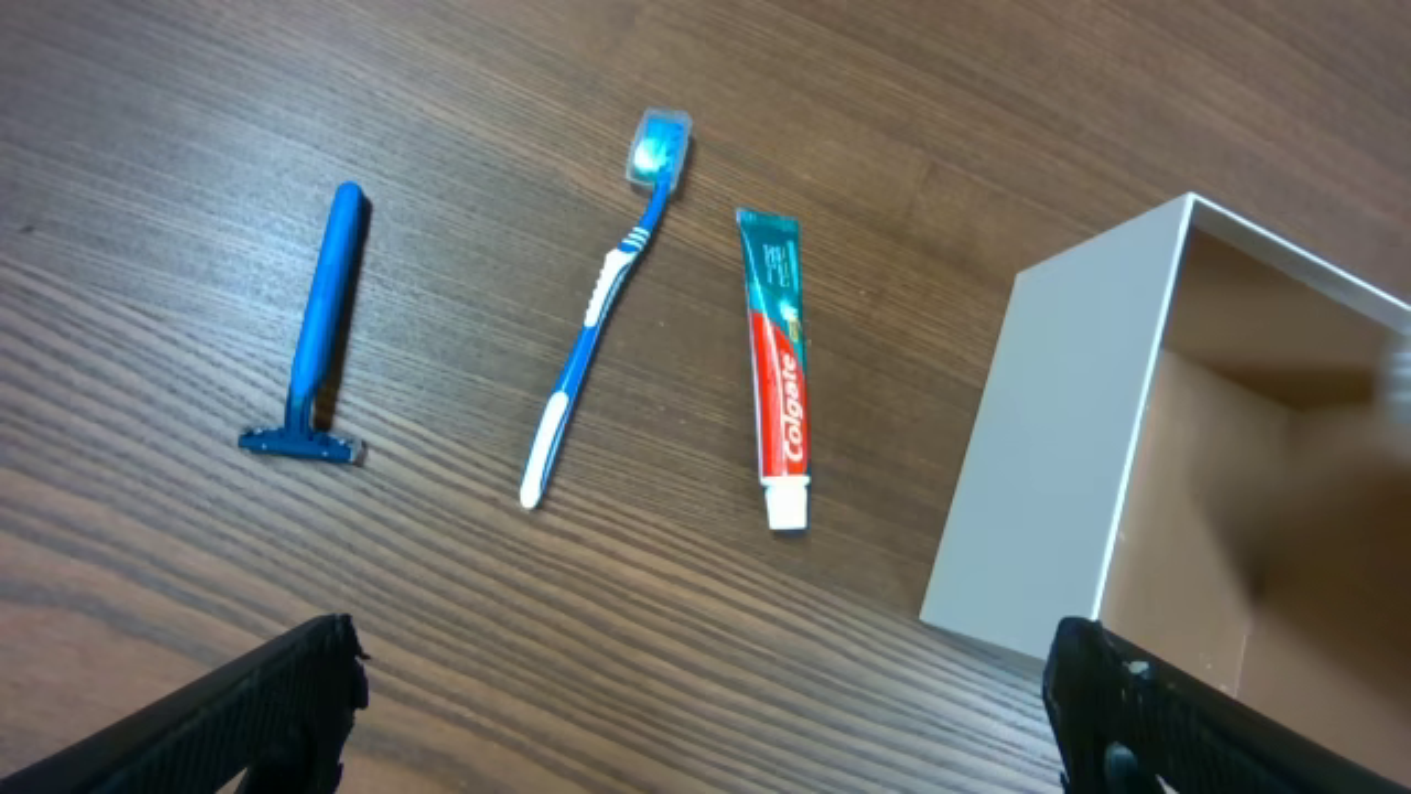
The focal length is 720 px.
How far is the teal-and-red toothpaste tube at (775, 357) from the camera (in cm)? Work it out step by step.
True size ≈ 14.2 cm
Edge pixels: (767, 215), (785, 530)
Size in pixels = √((785 - 767)² + (530 - 215)²) = 316 px
Distance from the camera = focal length · true size / size in pixels = 720 · 14.2 / 316 = 32.4 cm
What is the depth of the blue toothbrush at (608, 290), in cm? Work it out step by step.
True size ≈ 18.5 cm
Edge pixels: (530, 507), (674, 111)
Size in pixels = √((674 - 530)² + (507 - 111)²) = 421 px
Distance from the camera = focal length · true size / size in pixels = 720 · 18.5 / 421 = 31.6 cm
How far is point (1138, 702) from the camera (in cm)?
7.6
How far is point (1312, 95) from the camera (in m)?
0.428
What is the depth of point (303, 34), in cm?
30.5
